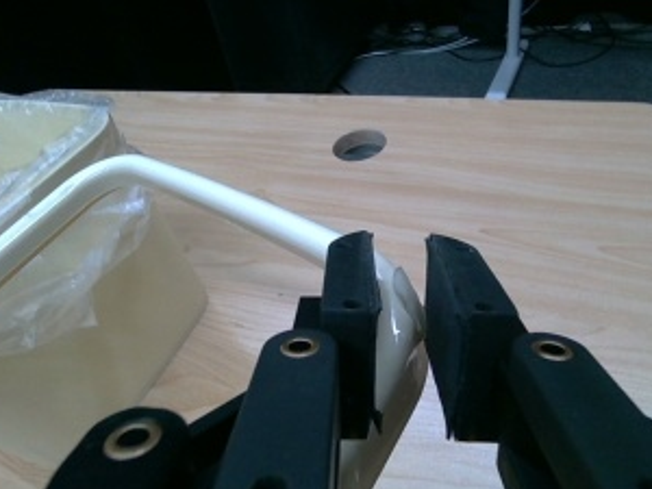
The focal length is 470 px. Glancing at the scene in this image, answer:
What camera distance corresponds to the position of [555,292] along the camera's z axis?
276 mm

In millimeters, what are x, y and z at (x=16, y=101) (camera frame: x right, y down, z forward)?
(-185, -86, 294)

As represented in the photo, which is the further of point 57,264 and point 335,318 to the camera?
point 57,264

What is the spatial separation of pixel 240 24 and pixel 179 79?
0.274 metres

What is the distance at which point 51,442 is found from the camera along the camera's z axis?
0.871ft

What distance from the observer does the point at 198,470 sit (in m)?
0.064

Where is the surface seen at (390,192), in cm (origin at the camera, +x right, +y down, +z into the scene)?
(5.2, -4.2, 37.8)

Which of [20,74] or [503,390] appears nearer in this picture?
[503,390]

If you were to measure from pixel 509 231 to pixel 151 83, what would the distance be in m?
1.487

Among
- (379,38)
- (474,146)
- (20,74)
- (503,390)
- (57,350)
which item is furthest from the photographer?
(379,38)

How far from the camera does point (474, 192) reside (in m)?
0.354

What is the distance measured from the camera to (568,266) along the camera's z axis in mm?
287

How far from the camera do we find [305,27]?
158.4cm

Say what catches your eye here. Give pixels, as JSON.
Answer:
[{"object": "clear plastic bag", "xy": [27, 177]}]

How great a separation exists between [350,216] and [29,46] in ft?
3.946

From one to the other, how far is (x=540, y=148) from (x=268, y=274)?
237mm

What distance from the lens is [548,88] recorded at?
154.7cm

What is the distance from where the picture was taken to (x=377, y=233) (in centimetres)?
34.9
